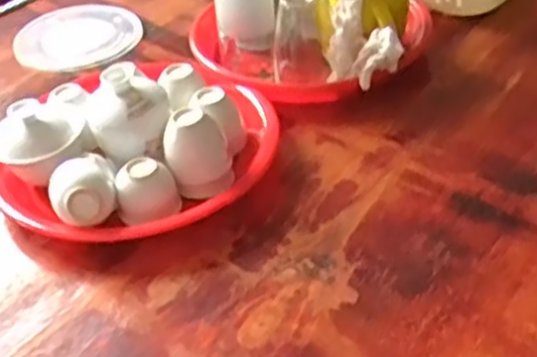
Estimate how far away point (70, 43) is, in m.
0.829
